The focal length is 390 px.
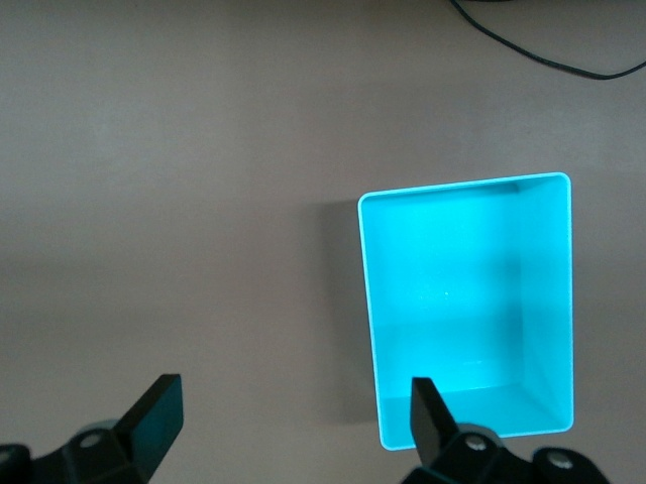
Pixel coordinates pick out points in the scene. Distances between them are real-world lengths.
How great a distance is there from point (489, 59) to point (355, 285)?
34.6 centimetres

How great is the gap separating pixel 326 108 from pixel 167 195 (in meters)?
0.243

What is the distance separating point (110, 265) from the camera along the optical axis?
538 mm

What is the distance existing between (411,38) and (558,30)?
191 millimetres

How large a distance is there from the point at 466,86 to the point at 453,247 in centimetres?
21.4

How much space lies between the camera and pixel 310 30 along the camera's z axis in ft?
1.640

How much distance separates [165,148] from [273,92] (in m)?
0.162

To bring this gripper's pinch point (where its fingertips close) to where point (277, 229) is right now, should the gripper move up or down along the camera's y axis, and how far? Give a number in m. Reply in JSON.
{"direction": "up", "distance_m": 0.079}

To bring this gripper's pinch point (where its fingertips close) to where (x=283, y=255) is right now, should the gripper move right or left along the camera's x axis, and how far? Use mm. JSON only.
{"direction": "left", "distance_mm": 47}

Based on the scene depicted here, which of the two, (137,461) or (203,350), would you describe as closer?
(137,461)

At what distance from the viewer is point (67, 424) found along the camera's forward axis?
1.858ft

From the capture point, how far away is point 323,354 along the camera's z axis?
554 millimetres

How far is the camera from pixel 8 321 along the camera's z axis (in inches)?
21.52

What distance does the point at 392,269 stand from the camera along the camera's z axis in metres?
0.540

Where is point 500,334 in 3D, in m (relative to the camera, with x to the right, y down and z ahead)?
(0.248, 0.129, 0.551)

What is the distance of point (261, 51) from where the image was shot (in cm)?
50.3

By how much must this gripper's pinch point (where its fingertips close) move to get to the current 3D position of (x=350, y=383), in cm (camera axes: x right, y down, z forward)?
(4.7, 14.1, 39.5)

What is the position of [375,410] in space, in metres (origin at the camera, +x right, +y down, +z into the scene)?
(0.073, 0.243, 0.564)

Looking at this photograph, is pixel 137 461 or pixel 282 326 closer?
pixel 137 461

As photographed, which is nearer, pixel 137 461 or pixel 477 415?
pixel 137 461

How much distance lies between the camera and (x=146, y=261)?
53.7cm

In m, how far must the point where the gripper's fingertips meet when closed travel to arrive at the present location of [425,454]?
0.059

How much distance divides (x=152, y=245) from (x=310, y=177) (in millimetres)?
235

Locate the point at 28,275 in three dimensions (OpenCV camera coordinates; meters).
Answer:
(-0.414, 0.045, 0.539)

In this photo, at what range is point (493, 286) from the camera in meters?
0.543
